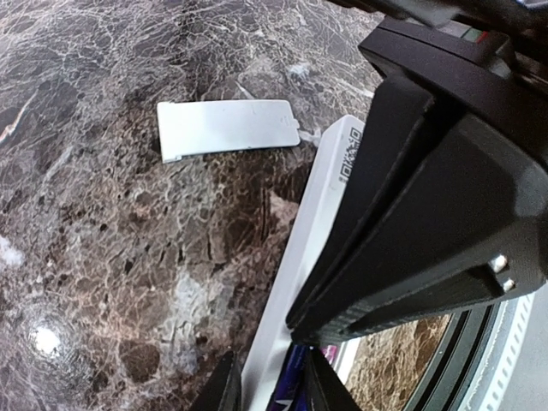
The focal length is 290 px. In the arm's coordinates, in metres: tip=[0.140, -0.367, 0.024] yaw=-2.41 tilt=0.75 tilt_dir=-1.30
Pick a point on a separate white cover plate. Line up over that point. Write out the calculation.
Separate white cover plate: at (202, 128)
Spot straight below the gripper: (273, 362)
Gap right in the picture ≈ -0.025 m
Gap up in the picture ≈ 0.091 m
Picture right, in the arm's axes = (cos(yaw), sin(yaw)) = (cos(-2.41), sin(-2.41)) = (-0.744, -0.668)
Picture up, in the arm's axes = (-sin(yaw), cos(yaw)) = (0.668, -0.744)
Move = gap right · picture right + gap up · picture up = -0.025 · (-0.744, -0.668) + 0.091 · (0.668, -0.744) = (0.079, -0.051) m
Goal = tip + move = (0.140, -0.367) + (0.079, -0.051) = (0.219, -0.418) m
Length of the move = √(0.079² + (-0.051)²) = 0.094 m
Lined up to begin with (within 0.02 m)? 0.094 ≥ 0.02, so no
